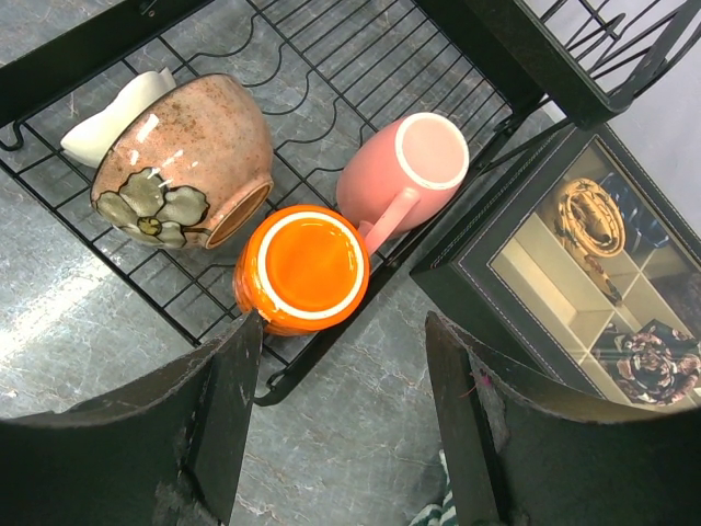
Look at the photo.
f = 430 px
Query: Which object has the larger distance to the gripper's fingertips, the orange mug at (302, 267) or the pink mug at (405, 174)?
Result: the pink mug
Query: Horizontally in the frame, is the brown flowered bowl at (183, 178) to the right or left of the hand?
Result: left
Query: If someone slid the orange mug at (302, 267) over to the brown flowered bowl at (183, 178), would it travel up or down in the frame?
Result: up
